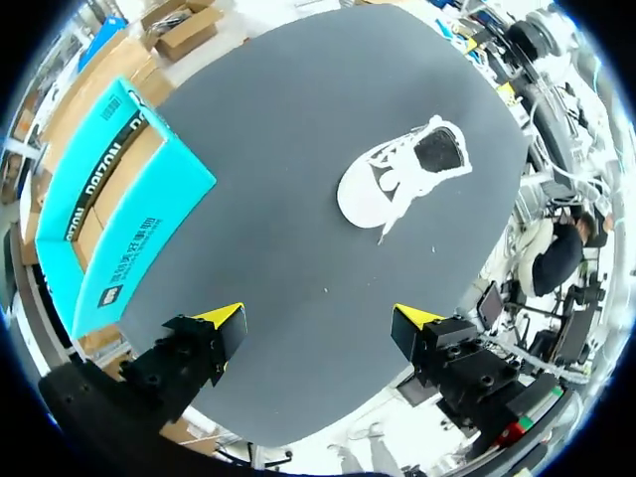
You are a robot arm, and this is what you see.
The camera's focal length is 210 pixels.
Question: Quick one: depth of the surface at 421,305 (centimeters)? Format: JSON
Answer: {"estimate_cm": 31.9}

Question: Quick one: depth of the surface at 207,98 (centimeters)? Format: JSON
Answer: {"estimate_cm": 27.9}

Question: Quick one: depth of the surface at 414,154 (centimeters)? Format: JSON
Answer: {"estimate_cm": 23.1}

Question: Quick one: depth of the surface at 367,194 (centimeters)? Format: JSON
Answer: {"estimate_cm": 26.3}

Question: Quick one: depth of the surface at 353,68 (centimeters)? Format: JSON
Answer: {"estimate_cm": 31.3}

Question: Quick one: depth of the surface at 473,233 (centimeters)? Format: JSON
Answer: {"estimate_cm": 33.6}

